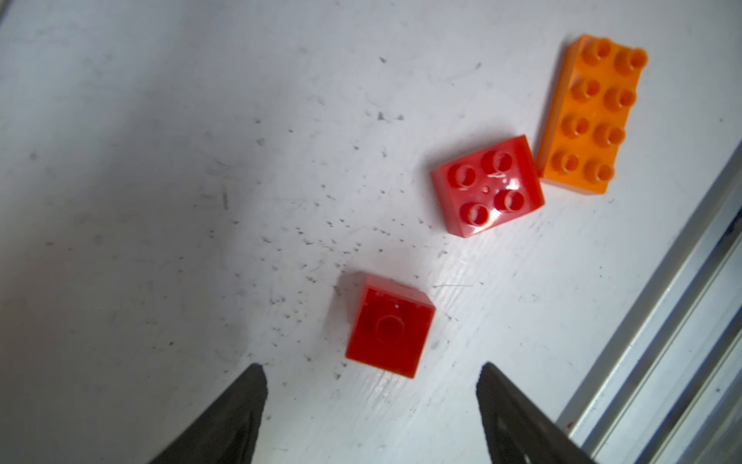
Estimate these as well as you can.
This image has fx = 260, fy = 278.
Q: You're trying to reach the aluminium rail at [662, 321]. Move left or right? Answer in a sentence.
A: The answer is right.
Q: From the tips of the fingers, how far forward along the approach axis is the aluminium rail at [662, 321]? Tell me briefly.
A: About 38mm, forward only.
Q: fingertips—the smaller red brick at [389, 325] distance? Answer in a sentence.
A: Distance is 22mm.
